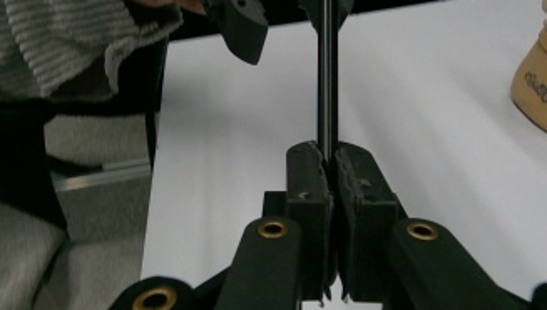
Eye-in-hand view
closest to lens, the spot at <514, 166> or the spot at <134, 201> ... the spot at <514, 166>
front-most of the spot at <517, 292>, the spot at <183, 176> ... the spot at <517, 292>
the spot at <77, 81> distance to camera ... 30.3 centimeters
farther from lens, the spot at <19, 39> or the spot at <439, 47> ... the spot at <439, 47>
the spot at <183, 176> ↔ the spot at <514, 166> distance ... 25.3 centimeters
